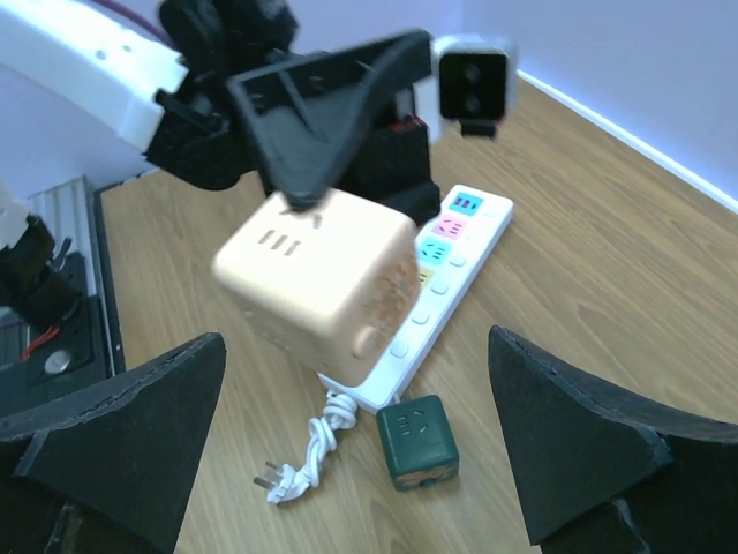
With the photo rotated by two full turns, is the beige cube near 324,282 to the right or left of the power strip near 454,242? Left
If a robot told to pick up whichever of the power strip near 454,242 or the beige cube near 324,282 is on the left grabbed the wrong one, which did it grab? The power strip
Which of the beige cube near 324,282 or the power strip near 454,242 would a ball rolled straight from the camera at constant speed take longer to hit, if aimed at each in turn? The power strip
